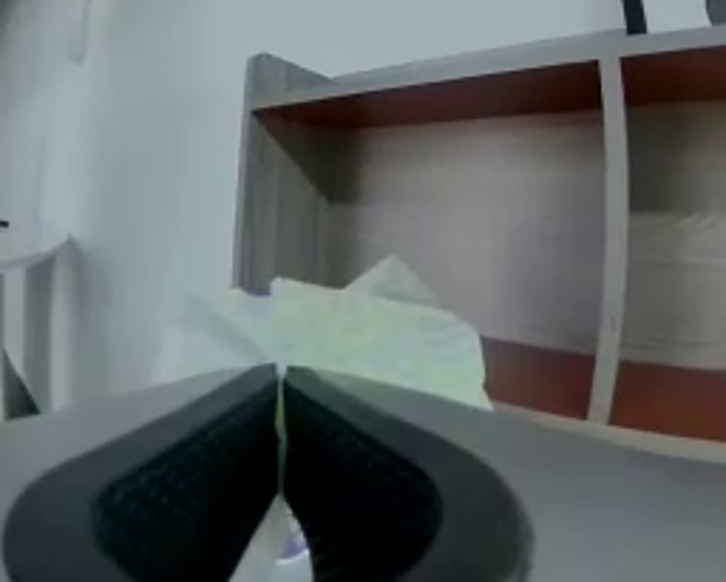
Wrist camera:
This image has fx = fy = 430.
Work out which of pixel (134, 222) and the pack @ (367, 327) is closer to the camera.
the pack @ (367, 327)
What depth does the camera see pixel (126, 217) at in mm?
806 mm
What's the range from the camera to pixel (389, 444) in mm?
82 mm
What depth would a depth sensor at the camera report for pixel (358, 55) in mm?
446 mm
What depth does the camera see pixel (440, 163) at in mm?
413 mm
is pixel (355, 359) nearer to camera compared to pixel (100, 379)
Return a boolean.
true
Report the point-to-point distance between pixel (126, 217) and pixel (440, 163). Answer in mm.
696 mm
Let me check the distance from pixel (358, 55) to the pack @ (367, 327). Answer in mm.
419 mm
